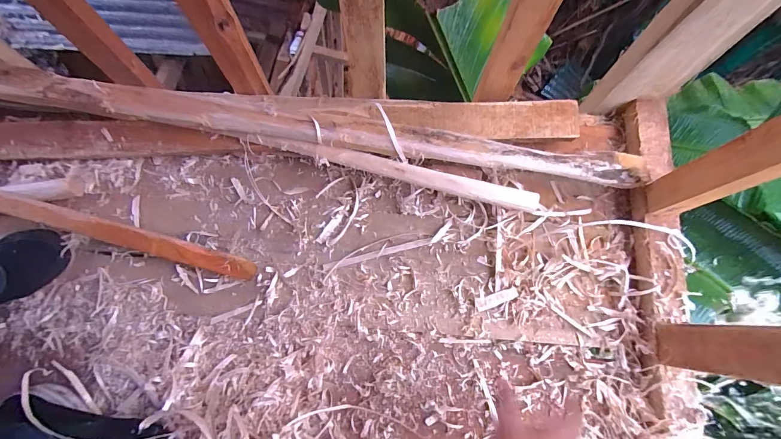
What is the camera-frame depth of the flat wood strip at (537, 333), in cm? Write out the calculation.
Edge pixels: (483, 329), (578, 336)
Real span across the line of sight ≈ 13.7 cm
Span in the image = √((578 - 483)² + (336 - 329)²) = 95 px
Focal length ≈ 360 px
Distance from the camera = focal length · real span / span in the image = 360 · 13.7 / 95 = 51.9 cm
